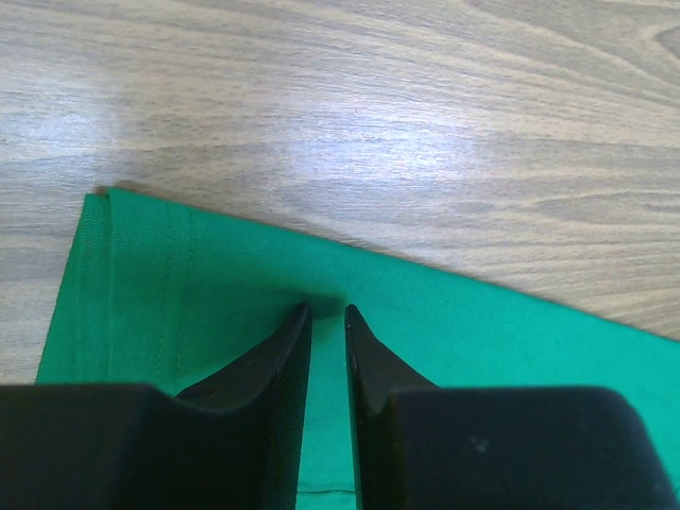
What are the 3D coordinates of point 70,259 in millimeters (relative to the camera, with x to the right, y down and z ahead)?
(-79, 0, 119)

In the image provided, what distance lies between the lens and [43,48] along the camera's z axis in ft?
0.339

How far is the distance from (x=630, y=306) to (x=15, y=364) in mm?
284

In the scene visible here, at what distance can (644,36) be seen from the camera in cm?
17.5

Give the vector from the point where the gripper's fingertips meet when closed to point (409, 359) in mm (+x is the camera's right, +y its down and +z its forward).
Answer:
(35, 27, 30)

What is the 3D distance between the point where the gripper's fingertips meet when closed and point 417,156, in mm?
64

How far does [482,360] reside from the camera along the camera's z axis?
198 mm

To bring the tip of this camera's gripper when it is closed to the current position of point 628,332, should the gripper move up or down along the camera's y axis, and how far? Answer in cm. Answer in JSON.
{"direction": "down", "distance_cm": 2.5}

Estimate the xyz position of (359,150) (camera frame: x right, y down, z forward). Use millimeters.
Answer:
(6, -38, 143)

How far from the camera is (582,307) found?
217mm

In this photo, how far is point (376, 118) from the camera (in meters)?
0.142

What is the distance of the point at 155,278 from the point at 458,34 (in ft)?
0.428

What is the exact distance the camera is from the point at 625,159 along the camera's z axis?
0.194 m

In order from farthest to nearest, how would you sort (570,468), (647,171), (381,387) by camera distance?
(647,171), (381,387), (570,468)

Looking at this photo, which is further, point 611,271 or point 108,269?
point 611,271

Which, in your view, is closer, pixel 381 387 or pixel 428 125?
pixel 381 387

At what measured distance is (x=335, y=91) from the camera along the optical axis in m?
0.134

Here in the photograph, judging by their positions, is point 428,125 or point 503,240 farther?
point 503,240

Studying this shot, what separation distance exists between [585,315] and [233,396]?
0.684 ft

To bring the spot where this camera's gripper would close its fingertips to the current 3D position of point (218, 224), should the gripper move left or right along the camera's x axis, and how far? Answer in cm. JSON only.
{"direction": "left", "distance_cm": 3.4}

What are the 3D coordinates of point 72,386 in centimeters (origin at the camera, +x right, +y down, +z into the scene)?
(-2.3, 1.1, 3.5)

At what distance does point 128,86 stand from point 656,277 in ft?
0.893

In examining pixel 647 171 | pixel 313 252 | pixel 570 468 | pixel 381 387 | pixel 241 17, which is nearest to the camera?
pixel 570 468

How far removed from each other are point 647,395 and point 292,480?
271 millimetres

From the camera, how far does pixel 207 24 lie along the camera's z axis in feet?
0.377

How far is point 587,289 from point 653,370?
0.330 ft

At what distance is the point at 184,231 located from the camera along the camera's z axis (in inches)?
4.99
